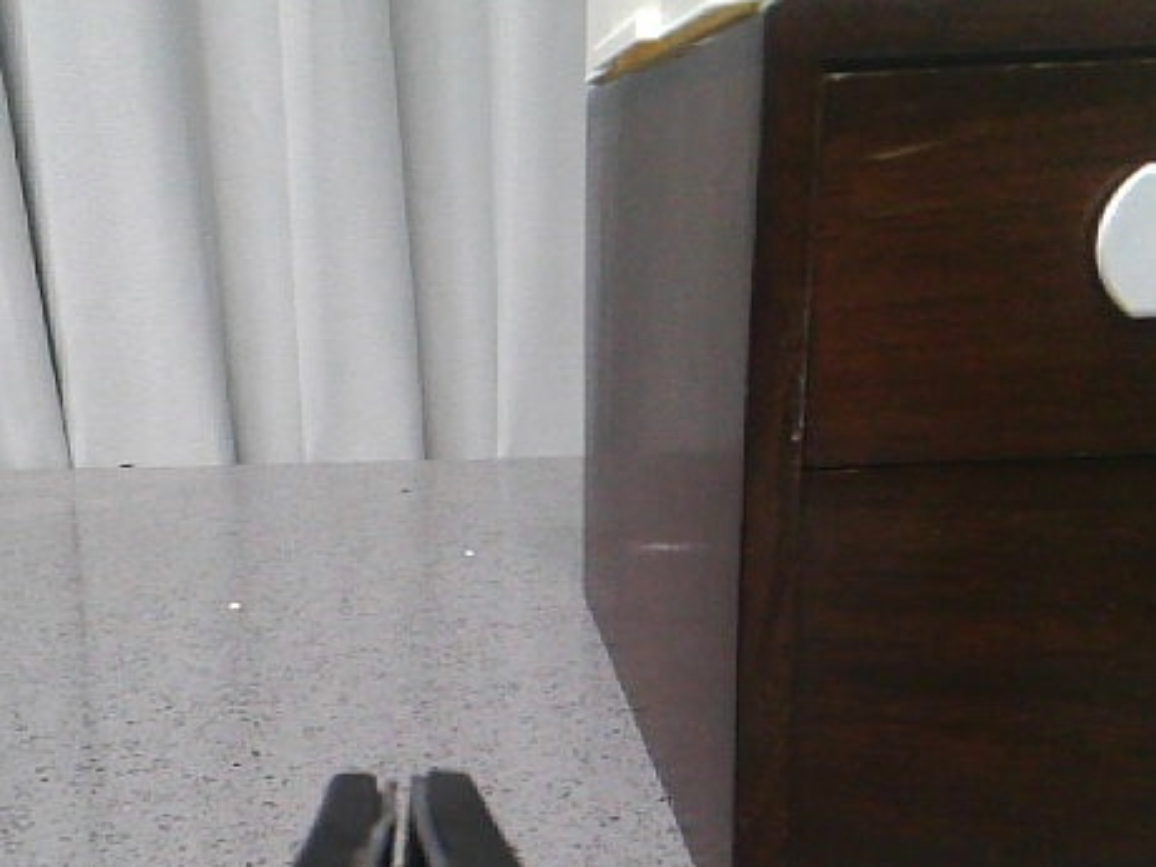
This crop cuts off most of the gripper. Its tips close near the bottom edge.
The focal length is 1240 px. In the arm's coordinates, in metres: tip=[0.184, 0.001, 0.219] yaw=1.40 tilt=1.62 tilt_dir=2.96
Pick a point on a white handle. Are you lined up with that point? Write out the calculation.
White handle: pixel (1147, 239)
Going straight down, the gripper lands: below the image
Offset right in the image ≈ 0.152 m
Offset up in the image ≈ 0.147 m
Image right, in the arm's axes = (cos(yaw), sin(yaw)) = (cos(1.40), sin(1.40)) = (0.170, 0.985)
Image up, in the arm's axes = (-sin(yaw), cos(yaw)) = (-0.985, 0.170)
Move = offset right * image right + offset up * image up = 0.152 * (0.170, 0.985) + 0.147 * (-0.985, 0.170) = (-0.119, 0.175) m
Target = tip + move = (0.184, 0.001) + (-0.119, 0.175) = (0.065, 0.176) m
Length of the move = sqrt((-0.119)^2 + 0.175^2) = 0.212 m
Lined up (within 0.02 m)? 0.212 >= 0.02, so no
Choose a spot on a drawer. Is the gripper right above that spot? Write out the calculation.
Drawer: pixel (968, 335)
Going straight down, the gripper lands: below the image
Offset right in the image ≈ 0.121 m
Offset up in the image ≈ 0.152 m
Image right, in the arm's axes = (cos(yaw), sin(yaw)) = (cos(1.40), sin(1.40)) = (0.170, 0.985)
Image up, in the arm's axes = (-sin(yaw), cos(yaw)) = (-0.985, 0.170)
Move = offset right * image right + offset up * image up = 0.121 * (0.170, 0.985) + 0.152 * (-0.985, 0.170) = (-0.129, 0.145) m
Target = tip + move = (0.184, 0.001) + (-0.129, 0.145) = (0.055, 0.146) m
Length of the move = sqrt((-0.129)^2 + 0.145^2) = 0.194 m
Lined up (within 0.02 m)? 0.194 >= 0.02, so no
